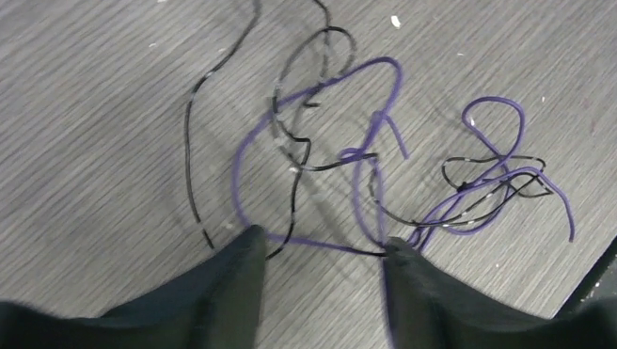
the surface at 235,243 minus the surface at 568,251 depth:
-0.100 metres
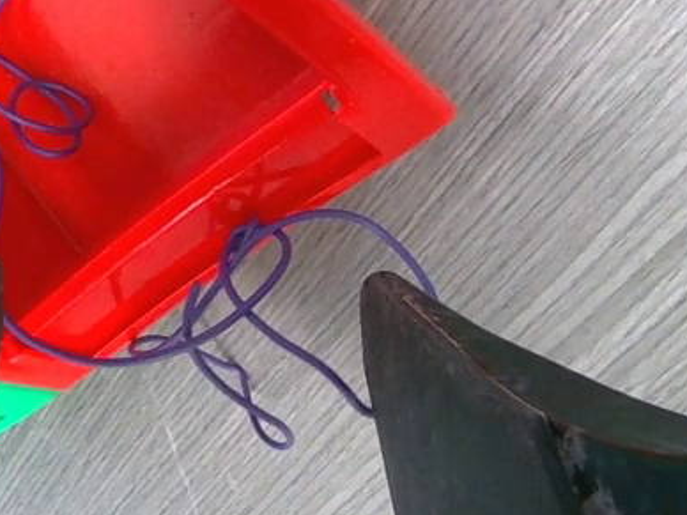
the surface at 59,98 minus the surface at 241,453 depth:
-0.030 metres
